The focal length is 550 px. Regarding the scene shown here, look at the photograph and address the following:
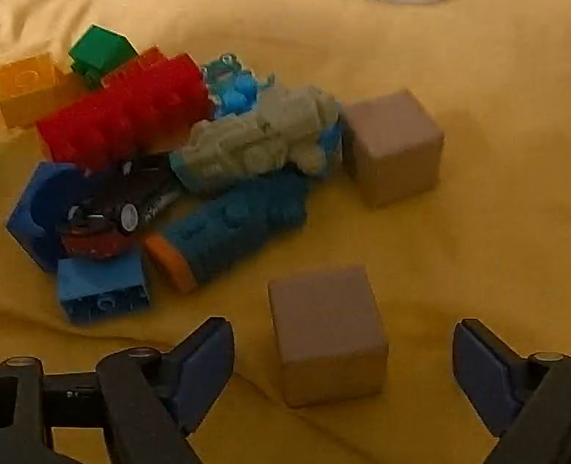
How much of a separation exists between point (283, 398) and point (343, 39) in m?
0.182

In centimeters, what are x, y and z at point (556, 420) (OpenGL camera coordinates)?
(3.9, -2.8, -6.9)

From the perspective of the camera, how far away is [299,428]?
153 millimetres

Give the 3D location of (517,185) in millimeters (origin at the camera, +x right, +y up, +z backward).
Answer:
(87, 17, -194)

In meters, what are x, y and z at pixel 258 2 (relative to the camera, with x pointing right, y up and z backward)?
(-0.018, 0.129, -0.291)

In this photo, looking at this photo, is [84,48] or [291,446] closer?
[291,446]

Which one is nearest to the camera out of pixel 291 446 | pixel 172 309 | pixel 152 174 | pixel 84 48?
pixel 291 446

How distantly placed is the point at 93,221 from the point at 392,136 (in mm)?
108

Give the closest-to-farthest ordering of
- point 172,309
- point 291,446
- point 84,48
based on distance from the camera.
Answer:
point 291,446 < point 172,309 < point 84,48

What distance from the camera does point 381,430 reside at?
0.492 ft

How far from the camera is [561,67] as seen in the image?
234mm

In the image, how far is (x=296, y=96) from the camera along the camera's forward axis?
0.606 feet

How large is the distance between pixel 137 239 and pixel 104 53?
0.102 m

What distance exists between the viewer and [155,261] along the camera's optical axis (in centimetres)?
18.7

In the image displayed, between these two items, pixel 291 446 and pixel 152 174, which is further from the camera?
pixel 152 174

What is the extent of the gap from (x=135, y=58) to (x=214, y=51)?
1.82 inches

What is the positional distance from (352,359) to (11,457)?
0.097 metres

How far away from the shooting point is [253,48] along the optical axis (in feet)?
0.874

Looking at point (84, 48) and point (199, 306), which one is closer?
point (199, 306)

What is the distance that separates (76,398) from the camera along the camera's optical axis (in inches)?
3.41

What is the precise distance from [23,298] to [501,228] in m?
0.179

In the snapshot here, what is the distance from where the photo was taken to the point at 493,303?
0.549 ft

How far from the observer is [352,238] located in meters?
0.192
